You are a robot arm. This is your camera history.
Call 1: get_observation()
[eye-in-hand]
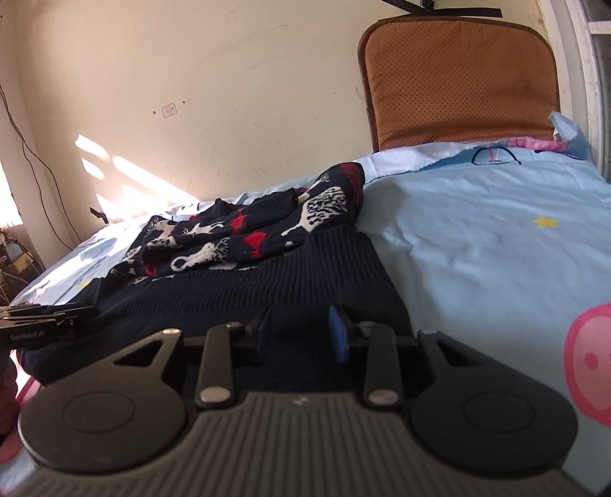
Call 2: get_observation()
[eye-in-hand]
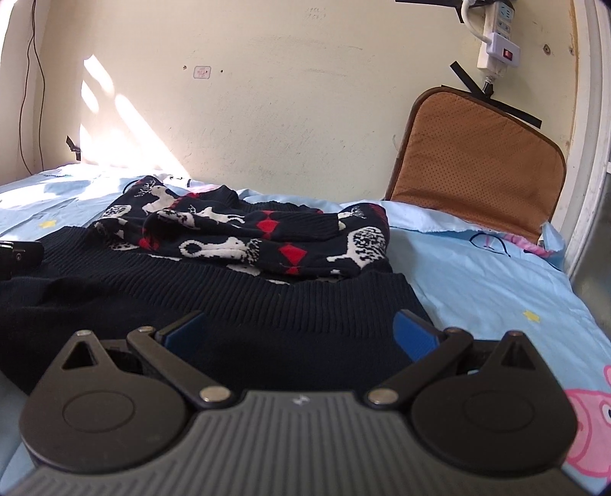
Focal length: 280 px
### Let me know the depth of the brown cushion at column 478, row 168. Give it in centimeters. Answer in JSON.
{"answer_cm": 40.7}

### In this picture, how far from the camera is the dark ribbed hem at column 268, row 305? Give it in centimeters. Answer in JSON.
{"answer_cm": 18.7}

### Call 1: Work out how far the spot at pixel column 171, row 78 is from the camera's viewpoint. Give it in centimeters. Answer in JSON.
{"answer_cm": 44.4}

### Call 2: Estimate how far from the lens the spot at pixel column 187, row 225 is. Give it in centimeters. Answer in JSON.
{"answer_cm": 24.1}

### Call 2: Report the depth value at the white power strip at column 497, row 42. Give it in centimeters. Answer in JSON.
{"answer_cm": 27.4}

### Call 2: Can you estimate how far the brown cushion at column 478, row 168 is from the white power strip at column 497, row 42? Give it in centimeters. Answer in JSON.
{"answer_cm": 22.8}

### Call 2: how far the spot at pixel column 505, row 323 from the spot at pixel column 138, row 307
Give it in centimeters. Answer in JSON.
{"answer_cm": 31.4}

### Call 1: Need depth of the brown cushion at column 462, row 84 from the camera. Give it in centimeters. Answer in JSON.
{"answer_cm": 33.9}

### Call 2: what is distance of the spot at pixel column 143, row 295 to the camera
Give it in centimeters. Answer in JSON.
{"answer_cm": 17.5}

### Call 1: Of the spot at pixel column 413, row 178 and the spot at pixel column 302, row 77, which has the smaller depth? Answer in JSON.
{"answer": "spot at pixel column 413, row 178"}

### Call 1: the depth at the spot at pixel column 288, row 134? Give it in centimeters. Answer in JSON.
{"answer_cm": 47.0}

